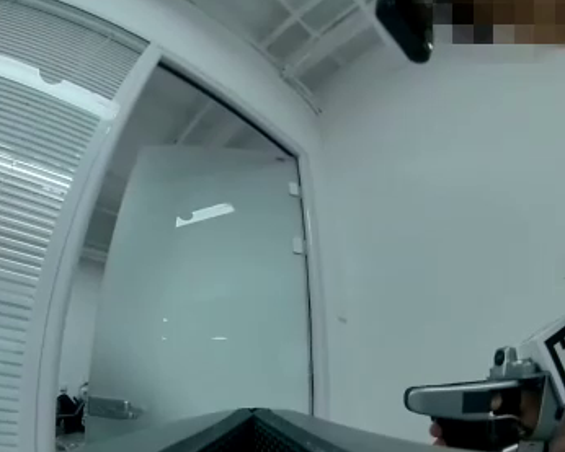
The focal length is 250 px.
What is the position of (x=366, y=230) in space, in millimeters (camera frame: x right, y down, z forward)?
(510, 19, 1511)

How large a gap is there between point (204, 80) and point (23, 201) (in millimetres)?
919

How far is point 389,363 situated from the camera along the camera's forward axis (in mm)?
1031

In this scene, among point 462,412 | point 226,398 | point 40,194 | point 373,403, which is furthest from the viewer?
point 373,403

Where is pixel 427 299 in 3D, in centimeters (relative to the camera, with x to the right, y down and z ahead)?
(70.5, 31.8, 109.0)

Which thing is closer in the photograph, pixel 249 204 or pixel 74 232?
pixel 74 232

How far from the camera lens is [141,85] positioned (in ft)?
2.510

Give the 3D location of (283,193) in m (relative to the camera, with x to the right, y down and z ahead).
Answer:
(0.005, -0.164, 1.275)

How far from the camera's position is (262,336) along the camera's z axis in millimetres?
808

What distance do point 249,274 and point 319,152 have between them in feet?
3.855

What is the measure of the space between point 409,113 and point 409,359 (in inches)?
64.60

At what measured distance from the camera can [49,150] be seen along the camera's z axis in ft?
1.504

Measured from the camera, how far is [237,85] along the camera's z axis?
1.269 meters

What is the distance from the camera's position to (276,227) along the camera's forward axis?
1.125m

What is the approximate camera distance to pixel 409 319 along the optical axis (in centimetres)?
109.3

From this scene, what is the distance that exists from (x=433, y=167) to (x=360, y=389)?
4.299 feet

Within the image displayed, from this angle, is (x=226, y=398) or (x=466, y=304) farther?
(x=466, y=304)

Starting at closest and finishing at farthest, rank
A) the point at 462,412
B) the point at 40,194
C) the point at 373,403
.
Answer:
the point at 462,412 < the point at 40,194 < the point at 373,403

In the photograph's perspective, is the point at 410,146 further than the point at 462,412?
Yes

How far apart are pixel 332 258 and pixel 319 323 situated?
0.391 meters

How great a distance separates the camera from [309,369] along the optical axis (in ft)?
3.089

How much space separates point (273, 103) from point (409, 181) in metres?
0.925

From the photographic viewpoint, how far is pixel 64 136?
1.641 ft
